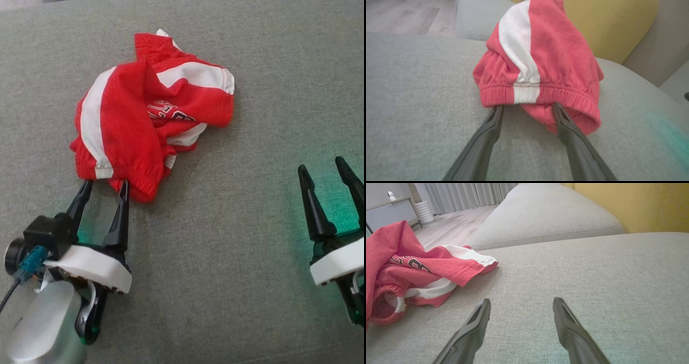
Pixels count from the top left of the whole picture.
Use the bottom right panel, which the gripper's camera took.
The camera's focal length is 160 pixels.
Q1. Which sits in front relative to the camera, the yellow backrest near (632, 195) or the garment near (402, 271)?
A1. the garment

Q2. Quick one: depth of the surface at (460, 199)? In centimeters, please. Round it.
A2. 338 centimeters

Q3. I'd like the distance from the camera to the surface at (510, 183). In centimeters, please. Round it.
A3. 321 centimeters

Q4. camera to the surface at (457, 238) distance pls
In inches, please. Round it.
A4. 70 inches

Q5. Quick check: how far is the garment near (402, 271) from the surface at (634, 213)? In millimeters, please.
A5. 610 millimeters

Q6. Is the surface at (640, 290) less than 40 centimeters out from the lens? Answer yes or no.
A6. yes

